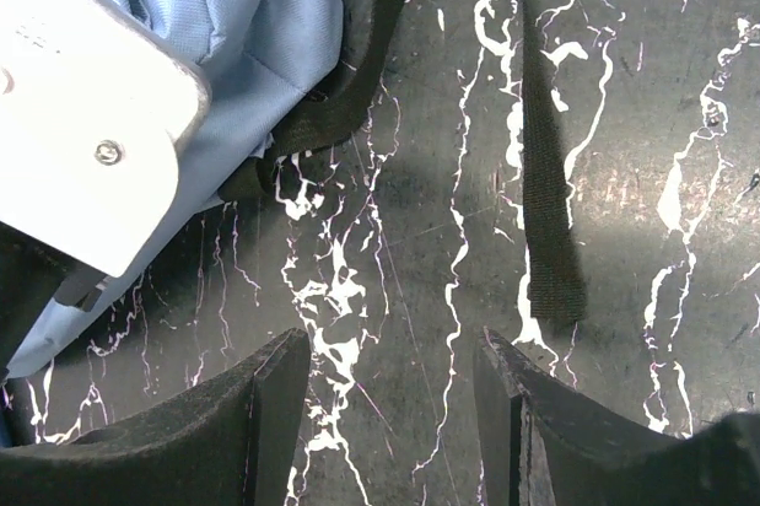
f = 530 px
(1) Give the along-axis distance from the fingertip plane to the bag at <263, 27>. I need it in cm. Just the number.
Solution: 15.3
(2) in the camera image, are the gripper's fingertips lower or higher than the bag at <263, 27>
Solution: Lower.
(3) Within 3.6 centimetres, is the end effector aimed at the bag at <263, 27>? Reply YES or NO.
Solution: NO.
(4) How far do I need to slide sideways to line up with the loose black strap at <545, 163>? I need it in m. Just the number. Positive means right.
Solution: 0.067
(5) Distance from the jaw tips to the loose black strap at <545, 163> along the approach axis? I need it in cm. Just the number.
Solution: 10.8
